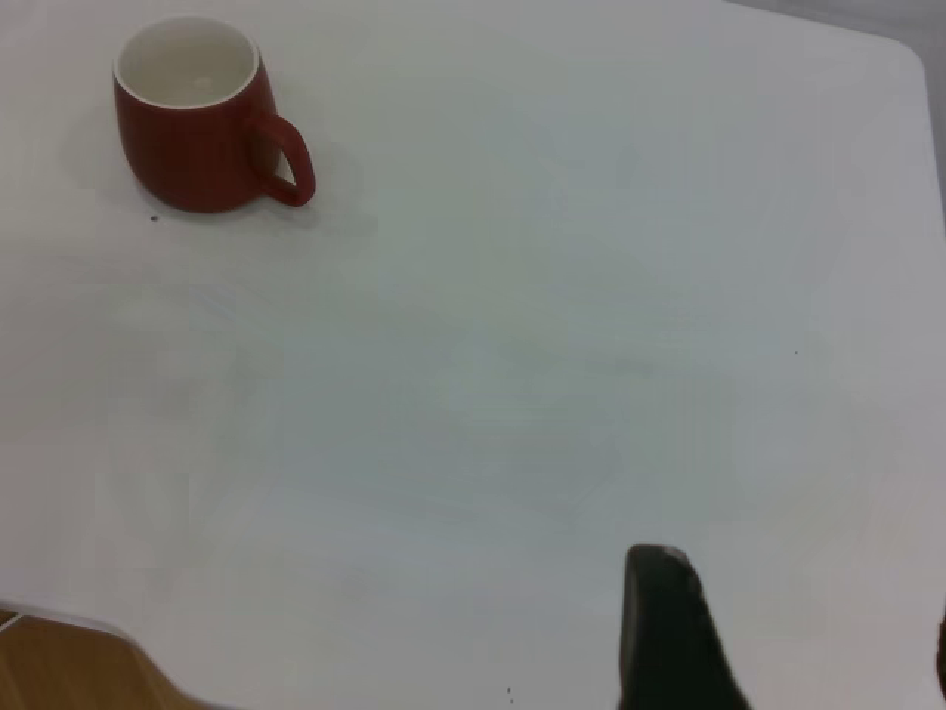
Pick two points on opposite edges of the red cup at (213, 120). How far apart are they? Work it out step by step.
Physical size ~ 9.8 cm
Edges: (129, 162), (271, 92)
Size in pixels = sqrt((271 - 129)**2 + (162 - 92)**2) = 158 px
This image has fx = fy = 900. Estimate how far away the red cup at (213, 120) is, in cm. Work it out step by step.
Distance from the camera = focal length * physical size / size in pixels = 900 * 9.8 / 158 = 55.8 cm
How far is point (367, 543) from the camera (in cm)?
48.2
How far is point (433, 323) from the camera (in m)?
0.556
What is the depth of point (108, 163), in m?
0.597
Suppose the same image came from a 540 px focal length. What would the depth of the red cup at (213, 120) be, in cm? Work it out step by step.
Distance from the camera = focal length * physical size / size in pixels = 540 * 9.8 / 158 = 33.5 cm
